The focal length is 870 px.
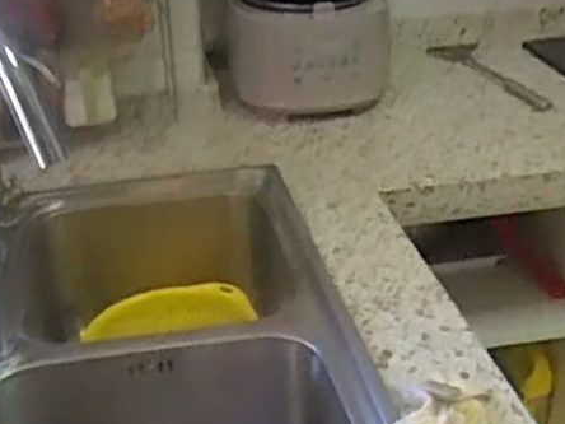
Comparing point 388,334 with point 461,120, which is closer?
point 388,334

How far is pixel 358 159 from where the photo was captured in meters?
1.169

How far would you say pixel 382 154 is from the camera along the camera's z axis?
3.974 ft

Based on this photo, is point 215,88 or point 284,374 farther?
point 215,88

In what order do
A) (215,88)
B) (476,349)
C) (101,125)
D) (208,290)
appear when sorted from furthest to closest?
(215,88) > (101,125) > (208,290) > (476,349)

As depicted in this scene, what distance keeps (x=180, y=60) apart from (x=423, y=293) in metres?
0.569

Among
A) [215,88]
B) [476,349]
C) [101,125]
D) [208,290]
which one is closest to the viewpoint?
[476,349]

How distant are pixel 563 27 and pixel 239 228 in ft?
2.620

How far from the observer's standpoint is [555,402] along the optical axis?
4.825 ft

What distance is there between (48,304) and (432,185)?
0.509 meters

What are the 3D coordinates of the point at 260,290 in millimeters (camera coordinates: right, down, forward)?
(-30, 104, 1152)

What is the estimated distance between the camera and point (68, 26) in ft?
3.799

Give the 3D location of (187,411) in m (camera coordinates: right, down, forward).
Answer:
(-0.096, 0.203, 0.879)

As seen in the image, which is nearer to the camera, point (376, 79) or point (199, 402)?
point (199, 402)

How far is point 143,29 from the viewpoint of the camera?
117.7 cm

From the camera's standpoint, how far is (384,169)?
3.794 ft

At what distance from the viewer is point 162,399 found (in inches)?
34.13

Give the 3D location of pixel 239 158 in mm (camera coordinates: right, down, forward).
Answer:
(-59, -73, 1205)

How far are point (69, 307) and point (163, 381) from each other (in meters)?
0.292

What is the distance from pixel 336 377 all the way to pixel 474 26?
0.955m

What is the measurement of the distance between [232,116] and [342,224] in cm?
35.8

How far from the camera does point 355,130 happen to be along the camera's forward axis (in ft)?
4.156

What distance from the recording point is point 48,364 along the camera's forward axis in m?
0.817
